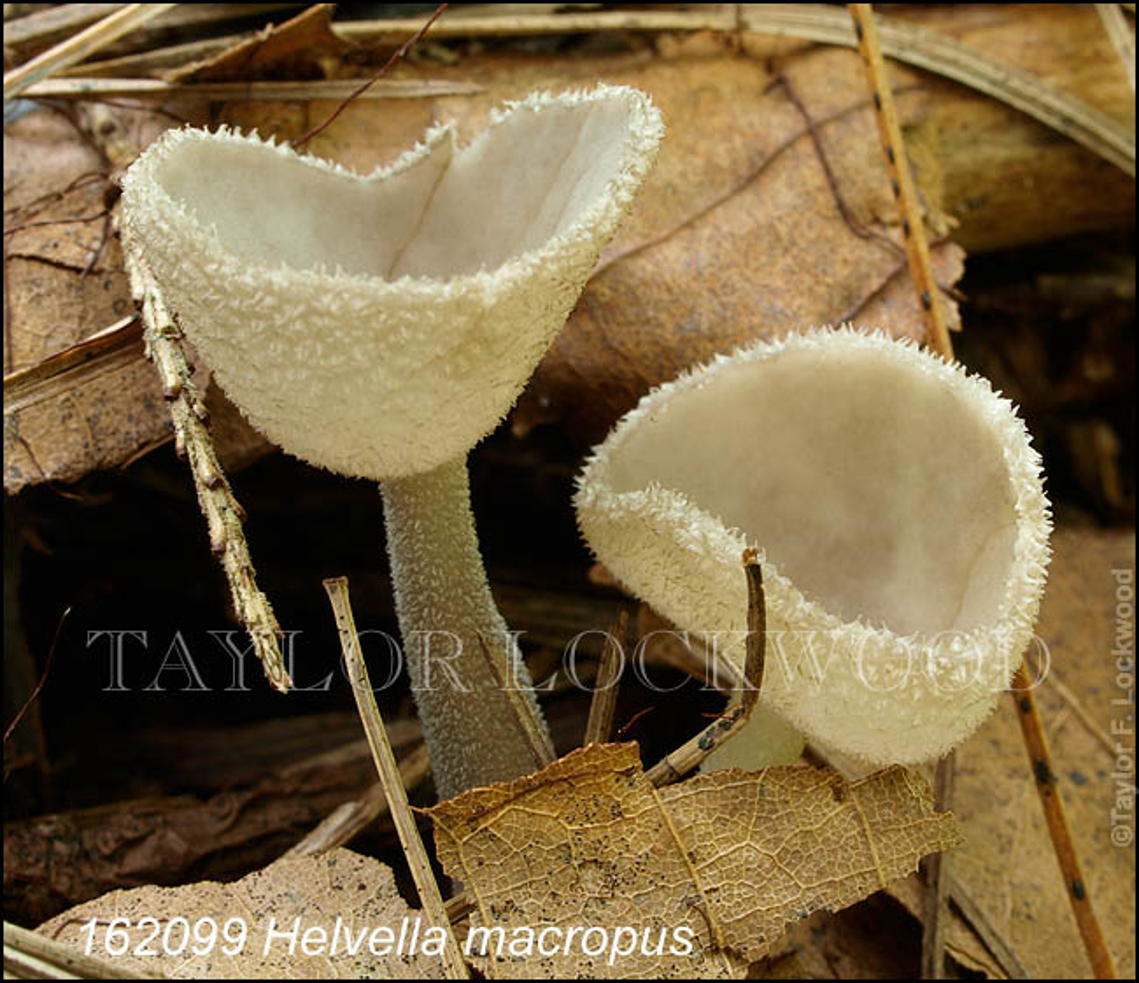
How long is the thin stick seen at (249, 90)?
2.9 centimeters
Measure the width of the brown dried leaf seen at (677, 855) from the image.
1.1 centimeters
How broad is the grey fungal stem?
0.6 centimeters
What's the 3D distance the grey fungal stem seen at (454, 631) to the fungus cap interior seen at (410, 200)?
2.6 centimeters
